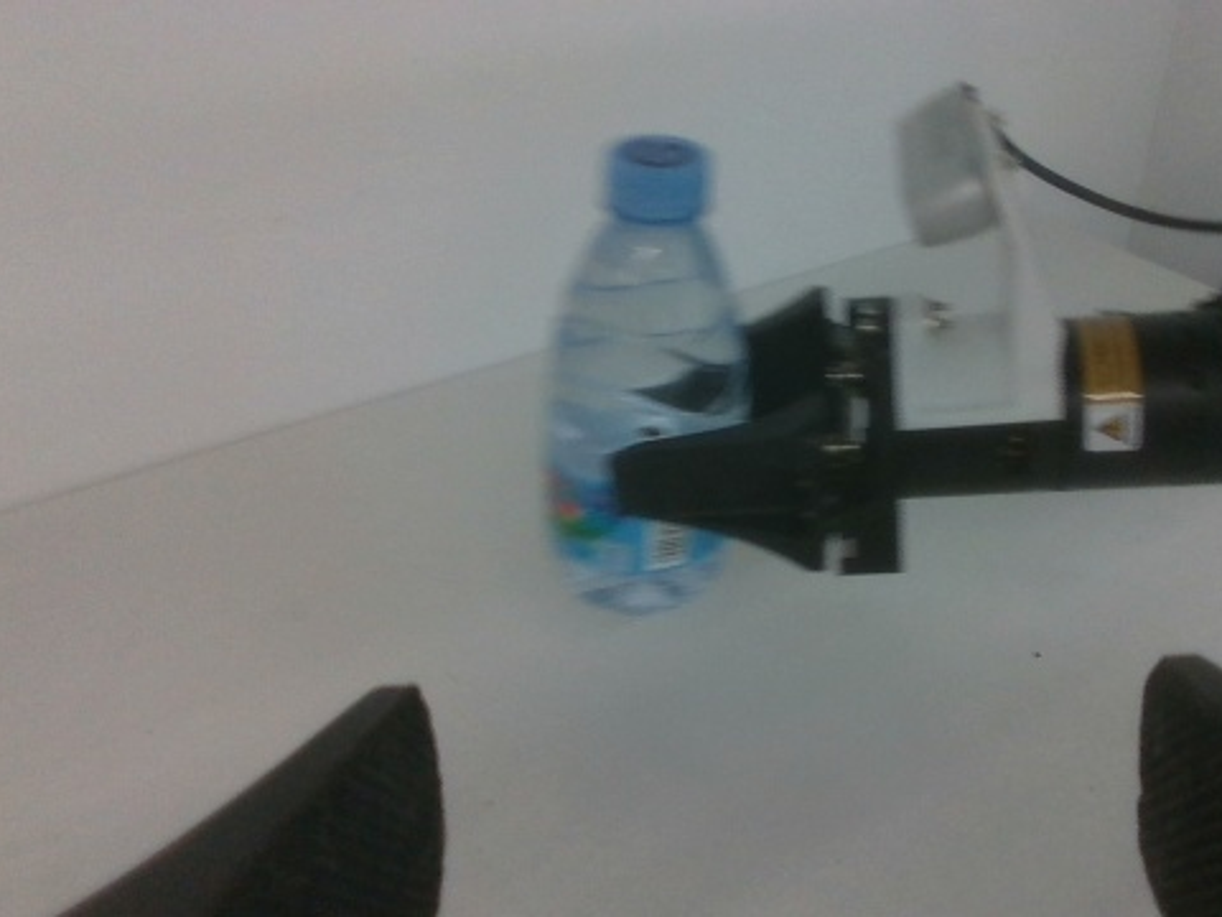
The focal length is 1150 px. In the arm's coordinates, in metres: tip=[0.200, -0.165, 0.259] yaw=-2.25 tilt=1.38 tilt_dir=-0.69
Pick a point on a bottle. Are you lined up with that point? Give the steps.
Bottle: pixel (637, 406)
Going straight down, the gripper lands: below the image
Gap right in the image: about -0.037 m
Gap up in the image: about 0.221 m
Image right, in the arm's axes = (cos(yaw), sin(yaw)) = (cos(-2.25), sin(-2.25)) = (-0.628, -0.778)
Image up, in the arm's axes = (-sin(yaw), cos(yaw)) = (0.778, -0.628)
Move = gap right * image right + gap up * image up = -0.037 * (-0.628, -0.778) + 0.221 * (0.778, -0.628) = (0.195, -0.110) m
Goal = tip + move = (0.200, -0.165) + (0.195, -0.110) = (0.395, -0.275) m
Distance to move = sqrt(0.195^2 + (-0.110)^2) = 0.224 m
Lined up (within 0.02 m)? 0.224 >= 0.02, so no
